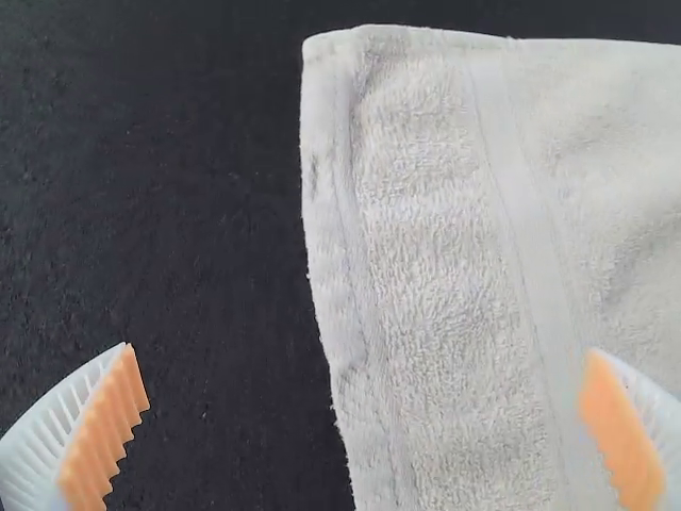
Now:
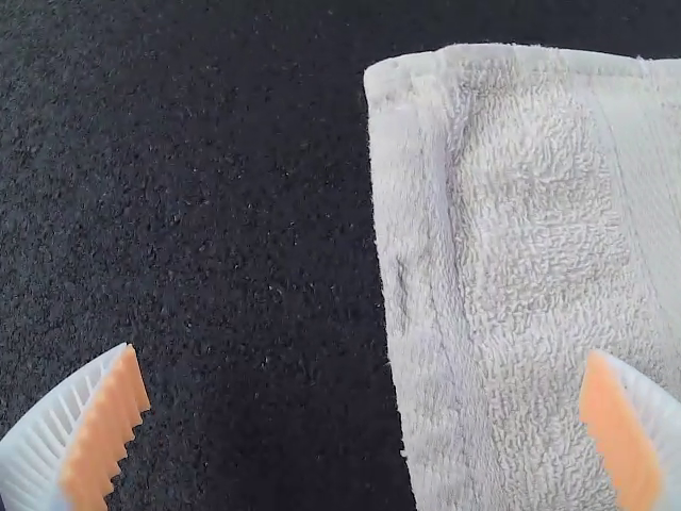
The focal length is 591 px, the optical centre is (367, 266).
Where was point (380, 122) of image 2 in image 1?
[310, 73]
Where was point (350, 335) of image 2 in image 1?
[278, 200]
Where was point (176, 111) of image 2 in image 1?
[173, 61]
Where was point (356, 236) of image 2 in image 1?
[287, 141]
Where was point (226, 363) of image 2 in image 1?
[195, 216]
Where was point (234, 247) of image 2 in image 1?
[207, 145]
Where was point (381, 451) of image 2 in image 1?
[294, 275]
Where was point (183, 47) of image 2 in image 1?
[180, 19]
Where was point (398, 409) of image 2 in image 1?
[306, 248]
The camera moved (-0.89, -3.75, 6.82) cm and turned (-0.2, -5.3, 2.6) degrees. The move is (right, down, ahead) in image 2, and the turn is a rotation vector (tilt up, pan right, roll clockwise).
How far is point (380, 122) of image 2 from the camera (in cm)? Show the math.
Match in image 1: (310, 73)
Lens distortion: too large to triangulate
Depth by eye ≈ 14.8 cm
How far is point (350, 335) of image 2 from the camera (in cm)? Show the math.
Match in image 1: (278, 200)
Lens distortion: small
With the camera's turn undone = (278, 200) rotated by (0.2, 5.3, -2.6) degrees = (330, 201)
Parallax in y = 201 - 335 = -134 px
Pixels from centre = 201 - 266 = -65 px
Depth = (focal length * move down - pixels from centre * move ahead) / parallax = (591 * (-3.75) - (-65) * 6.82) / (-134) = (-2216.25 - (-443.3)) / (-134) = -1772.95 / (-134) = 13.2 cm
